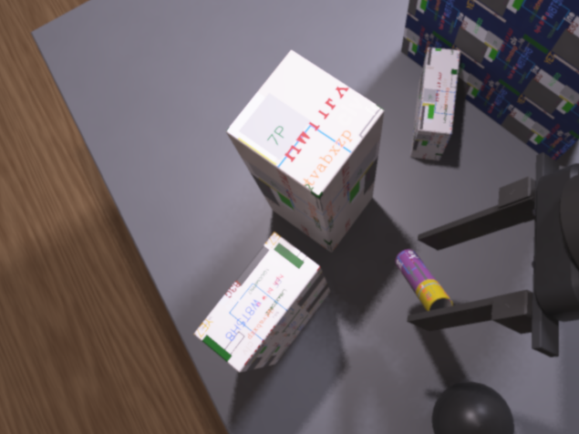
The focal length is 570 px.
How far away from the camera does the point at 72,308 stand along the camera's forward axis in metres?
1.234

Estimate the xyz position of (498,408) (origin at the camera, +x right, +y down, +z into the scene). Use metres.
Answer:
(0.168, 0.153, 0.456)

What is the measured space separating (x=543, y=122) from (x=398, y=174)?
14.1 centimetres

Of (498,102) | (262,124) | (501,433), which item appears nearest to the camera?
(262,124)

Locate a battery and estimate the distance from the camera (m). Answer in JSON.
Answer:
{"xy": [422, 281], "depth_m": 0.406}

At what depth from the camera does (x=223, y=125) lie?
599 mm

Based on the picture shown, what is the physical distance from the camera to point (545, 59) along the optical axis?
0.434m

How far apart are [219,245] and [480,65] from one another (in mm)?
299

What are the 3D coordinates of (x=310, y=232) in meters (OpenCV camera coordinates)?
(0.019, 0.015, 0.530)

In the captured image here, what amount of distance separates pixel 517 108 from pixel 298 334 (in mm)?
292

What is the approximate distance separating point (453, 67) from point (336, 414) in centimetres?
33.1

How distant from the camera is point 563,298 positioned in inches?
11.59

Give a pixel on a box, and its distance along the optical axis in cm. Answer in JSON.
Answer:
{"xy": [264, 307], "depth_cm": 37.6}

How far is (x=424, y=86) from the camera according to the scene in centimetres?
50.6

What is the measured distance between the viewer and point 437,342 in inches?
20.80

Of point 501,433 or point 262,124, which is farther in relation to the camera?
point 501,433

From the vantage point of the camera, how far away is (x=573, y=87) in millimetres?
436

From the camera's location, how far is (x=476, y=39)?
479mm
